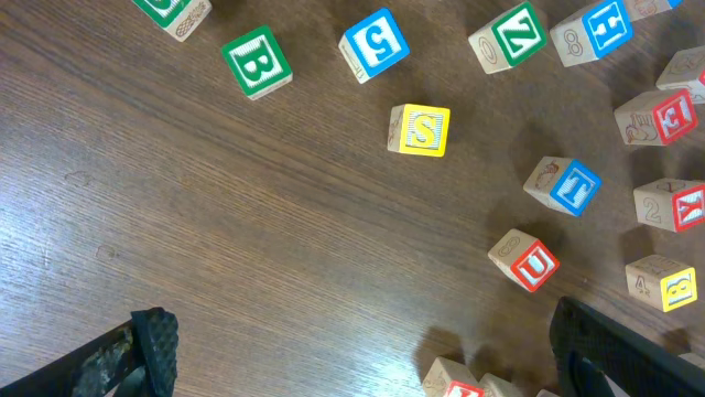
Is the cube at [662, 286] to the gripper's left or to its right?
right

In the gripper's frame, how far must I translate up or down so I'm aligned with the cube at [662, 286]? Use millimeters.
down by 110 mm

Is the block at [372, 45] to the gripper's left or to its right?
right

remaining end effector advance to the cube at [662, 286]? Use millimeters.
148 mm

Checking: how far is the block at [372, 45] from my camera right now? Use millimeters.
210 mm

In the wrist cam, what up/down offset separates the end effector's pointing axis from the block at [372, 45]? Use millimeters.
up by 61 mm

